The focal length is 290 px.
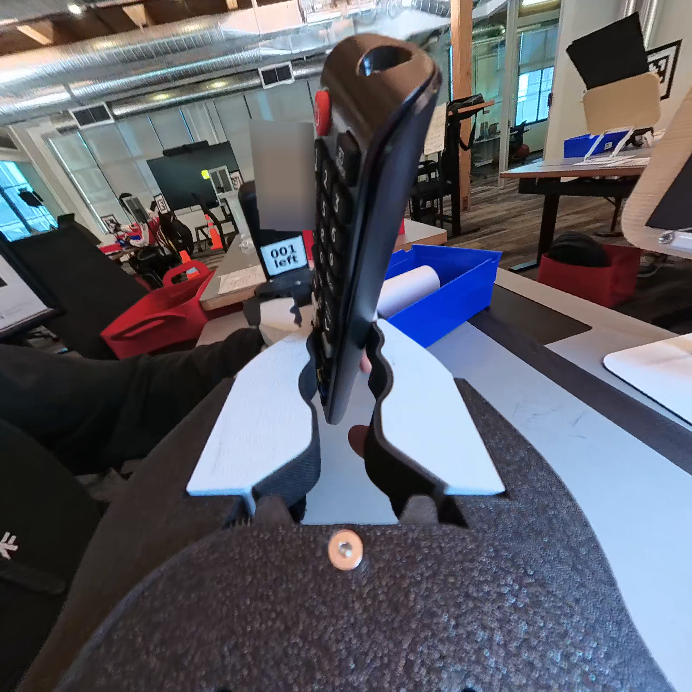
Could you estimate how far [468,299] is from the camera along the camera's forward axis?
50.7 centimetres

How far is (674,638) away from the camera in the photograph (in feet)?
0.60

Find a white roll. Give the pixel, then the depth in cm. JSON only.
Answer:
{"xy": [408, 288], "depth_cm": 57.1}

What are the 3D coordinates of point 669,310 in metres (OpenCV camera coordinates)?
(1.710, -0.186, 1.533)

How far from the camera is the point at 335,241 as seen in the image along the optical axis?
88 mm

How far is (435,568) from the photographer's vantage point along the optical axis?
1.85 inches

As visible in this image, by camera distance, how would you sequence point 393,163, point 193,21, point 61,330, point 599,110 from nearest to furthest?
1. point 393,163
2. point 61,330
3. point 599,110
4. point 193,21

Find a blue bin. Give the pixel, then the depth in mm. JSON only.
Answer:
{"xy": [449, 288], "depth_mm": 453}

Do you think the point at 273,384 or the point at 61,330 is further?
the point at 61,330

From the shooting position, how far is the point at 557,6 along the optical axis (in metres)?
3.96

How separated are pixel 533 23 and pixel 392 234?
6.78 m

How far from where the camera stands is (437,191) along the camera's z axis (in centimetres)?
335.4

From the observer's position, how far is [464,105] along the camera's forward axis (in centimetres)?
274.5

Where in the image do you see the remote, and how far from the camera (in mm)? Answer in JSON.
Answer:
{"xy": [359, 209], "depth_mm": 71}

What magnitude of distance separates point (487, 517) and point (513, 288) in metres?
0.65

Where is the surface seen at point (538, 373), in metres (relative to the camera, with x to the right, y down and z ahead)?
(0.260, 0.037, 0.393)

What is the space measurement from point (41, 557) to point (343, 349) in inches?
14.62

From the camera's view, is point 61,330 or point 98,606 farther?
point 61,330

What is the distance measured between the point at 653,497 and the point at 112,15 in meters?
6.10

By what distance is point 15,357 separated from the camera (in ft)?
1.08
